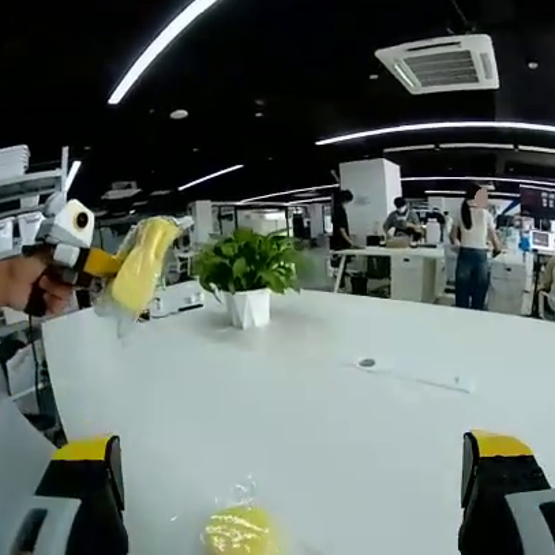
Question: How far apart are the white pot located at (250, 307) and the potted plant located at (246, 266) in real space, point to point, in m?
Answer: Just about 0.148m.

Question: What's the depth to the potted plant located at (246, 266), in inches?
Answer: Depth: 32.6in.

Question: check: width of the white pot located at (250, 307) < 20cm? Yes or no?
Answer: Yes.

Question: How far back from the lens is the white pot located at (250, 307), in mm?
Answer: Estimated at 916mm.

